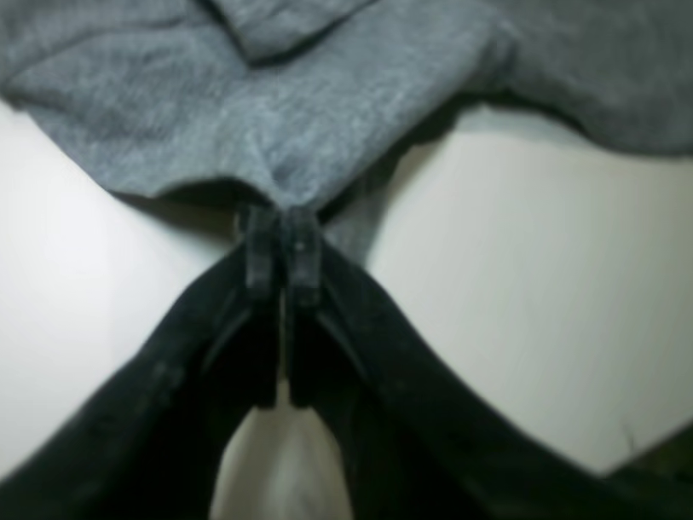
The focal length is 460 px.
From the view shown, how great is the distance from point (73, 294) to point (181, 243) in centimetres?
4.2

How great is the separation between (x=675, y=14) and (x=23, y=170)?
12.49 inches

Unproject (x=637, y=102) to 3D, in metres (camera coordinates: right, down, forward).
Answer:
(0.135, -0.074, 0.238)

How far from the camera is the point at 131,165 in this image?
0.524ft

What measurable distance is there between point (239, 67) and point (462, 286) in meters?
0.13

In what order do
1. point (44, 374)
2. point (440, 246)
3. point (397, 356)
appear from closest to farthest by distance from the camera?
point (397, 356), point (44, 374), point (440, 246)

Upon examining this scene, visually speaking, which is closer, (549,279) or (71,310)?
(71,310)

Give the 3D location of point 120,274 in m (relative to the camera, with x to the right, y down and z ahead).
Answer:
(-0.083, 0.005, 0.161)

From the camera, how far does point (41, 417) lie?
145 millimetres

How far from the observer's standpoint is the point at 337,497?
6.75 inches

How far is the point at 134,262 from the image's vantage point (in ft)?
0.53

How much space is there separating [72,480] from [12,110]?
158mm

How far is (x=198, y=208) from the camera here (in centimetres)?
17.0

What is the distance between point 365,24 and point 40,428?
196 millimetres

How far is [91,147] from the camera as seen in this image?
157 mm

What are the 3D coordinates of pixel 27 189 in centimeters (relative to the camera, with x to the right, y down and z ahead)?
(-11.5, -2.5, 15.4)

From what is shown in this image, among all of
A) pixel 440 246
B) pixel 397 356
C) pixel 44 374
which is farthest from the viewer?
pixel 440 246

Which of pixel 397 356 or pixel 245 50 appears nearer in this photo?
pixel 397 356

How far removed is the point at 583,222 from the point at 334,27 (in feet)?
0.47

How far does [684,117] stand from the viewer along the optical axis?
24.9 cm

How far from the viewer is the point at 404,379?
0.07 meters

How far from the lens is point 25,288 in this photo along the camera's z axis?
0.15 metres

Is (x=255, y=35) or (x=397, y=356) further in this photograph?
(x=255, y=35)
